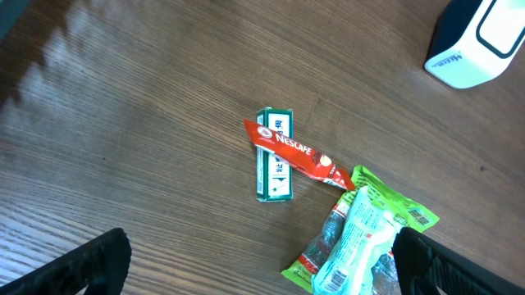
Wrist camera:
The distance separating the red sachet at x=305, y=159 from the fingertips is 194 mm.
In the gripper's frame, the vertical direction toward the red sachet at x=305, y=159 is down.
